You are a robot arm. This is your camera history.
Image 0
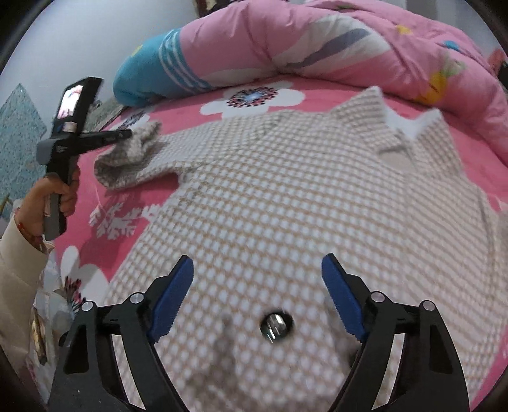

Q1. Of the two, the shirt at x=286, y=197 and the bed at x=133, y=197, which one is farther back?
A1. The bed

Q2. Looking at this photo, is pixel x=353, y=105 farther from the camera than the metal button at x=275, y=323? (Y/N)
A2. Y

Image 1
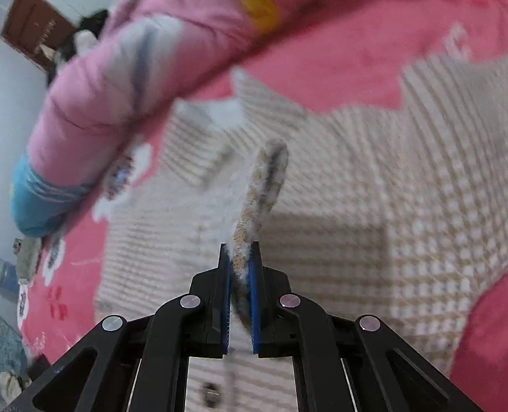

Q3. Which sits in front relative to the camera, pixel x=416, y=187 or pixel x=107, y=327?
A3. Pixel x=107, y=327

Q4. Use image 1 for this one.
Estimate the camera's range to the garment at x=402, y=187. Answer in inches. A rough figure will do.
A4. Approximately 7 inches

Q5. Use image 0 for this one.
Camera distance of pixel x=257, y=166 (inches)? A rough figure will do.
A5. Approximately 9 inches

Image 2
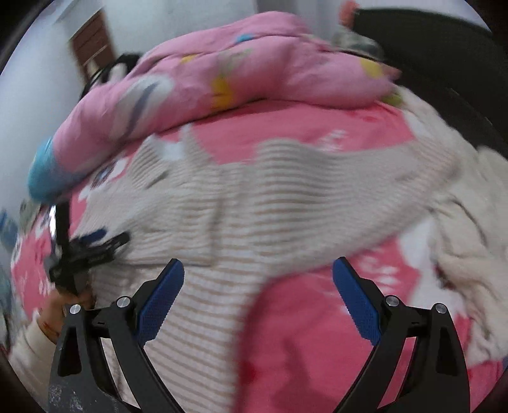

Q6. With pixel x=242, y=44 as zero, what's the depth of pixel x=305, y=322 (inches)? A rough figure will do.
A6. Approximately -11 inches

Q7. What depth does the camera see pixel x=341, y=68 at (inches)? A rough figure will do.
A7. Approximately 17 inches

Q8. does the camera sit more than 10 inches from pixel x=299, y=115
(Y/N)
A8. Y

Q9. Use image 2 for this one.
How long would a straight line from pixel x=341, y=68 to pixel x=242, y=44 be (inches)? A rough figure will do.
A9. Approximately 13 inches

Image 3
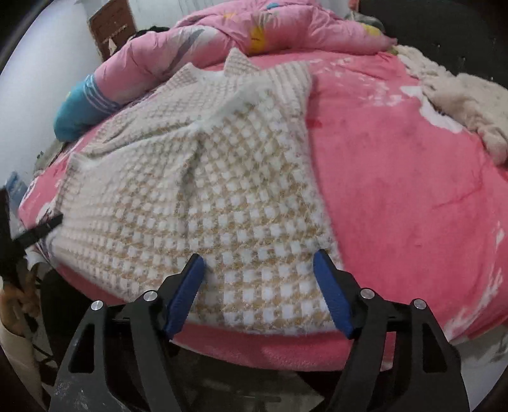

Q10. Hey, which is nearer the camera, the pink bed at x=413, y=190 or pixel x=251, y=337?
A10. Pixel x=251, y=337

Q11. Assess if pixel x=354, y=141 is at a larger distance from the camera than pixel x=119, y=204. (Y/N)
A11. Y

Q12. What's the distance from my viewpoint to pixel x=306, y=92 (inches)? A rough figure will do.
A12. Approximately 8 inches

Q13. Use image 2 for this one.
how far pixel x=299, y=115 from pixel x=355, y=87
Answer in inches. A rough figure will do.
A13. Approximately 8 inches

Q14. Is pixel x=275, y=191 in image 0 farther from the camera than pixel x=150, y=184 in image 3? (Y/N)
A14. Y

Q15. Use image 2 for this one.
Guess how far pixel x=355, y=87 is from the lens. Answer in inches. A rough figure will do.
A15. Approximately 17 inches

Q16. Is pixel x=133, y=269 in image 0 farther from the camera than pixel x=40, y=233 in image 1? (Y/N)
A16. N

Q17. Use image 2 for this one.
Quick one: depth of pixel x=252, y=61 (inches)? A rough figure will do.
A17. Approximately 17 inches

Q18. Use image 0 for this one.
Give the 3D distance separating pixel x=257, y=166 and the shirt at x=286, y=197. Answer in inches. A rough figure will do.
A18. Approximately 2 inches

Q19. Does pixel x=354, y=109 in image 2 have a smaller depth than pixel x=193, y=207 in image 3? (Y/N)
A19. N

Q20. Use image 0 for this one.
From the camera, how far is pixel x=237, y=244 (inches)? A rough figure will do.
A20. Approximately 7 inches

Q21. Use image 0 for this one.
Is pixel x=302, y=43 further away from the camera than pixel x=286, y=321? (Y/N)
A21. Y

